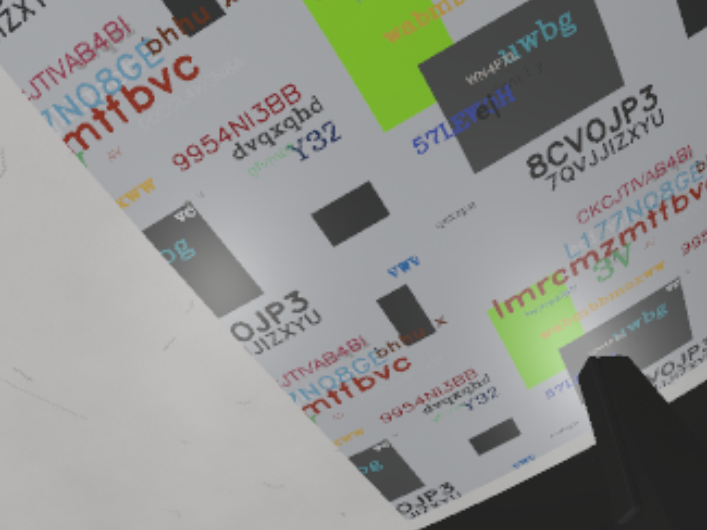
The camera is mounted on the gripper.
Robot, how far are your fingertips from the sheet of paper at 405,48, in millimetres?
106
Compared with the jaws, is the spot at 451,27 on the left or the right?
right
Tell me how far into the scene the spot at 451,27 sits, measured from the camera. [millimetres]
178
